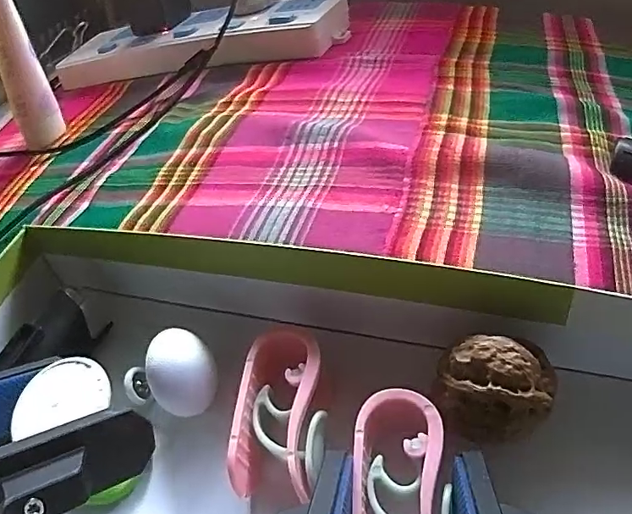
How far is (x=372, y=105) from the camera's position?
0.274 meters

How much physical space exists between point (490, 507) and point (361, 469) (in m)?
0.036

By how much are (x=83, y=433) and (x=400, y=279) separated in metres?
0.090

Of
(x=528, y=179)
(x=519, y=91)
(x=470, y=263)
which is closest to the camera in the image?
(x=470, y=263)

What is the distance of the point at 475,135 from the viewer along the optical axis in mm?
239

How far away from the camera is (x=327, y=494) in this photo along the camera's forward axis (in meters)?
0.095

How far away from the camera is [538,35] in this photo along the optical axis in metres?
0.331

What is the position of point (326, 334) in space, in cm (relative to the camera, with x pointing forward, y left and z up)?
(16.2, -0.3, -2.4)

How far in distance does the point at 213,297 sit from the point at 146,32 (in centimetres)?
31.9

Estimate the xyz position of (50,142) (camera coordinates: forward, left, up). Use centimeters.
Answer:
(33.8, 19.4, 8.8)

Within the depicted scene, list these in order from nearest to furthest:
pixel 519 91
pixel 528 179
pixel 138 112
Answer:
1. pixel 528 179
2. pixel 519 91
3. pixel 138 112

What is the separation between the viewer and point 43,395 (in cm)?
13.0

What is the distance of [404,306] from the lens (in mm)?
144

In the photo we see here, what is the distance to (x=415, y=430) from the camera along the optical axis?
12.2 centimetres

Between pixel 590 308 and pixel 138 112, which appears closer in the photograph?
pixel 590 308

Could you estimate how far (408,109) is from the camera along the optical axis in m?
0.266

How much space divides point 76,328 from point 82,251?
0.106 ft

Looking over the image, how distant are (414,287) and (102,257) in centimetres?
11.7

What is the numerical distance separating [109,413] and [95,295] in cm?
9.7

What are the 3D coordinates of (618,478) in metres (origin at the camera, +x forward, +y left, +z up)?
(0.111, -0.078, -0.057)

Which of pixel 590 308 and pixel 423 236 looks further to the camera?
pixel 423 236

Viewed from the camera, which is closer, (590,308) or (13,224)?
(590,308)

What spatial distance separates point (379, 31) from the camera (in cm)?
36.3
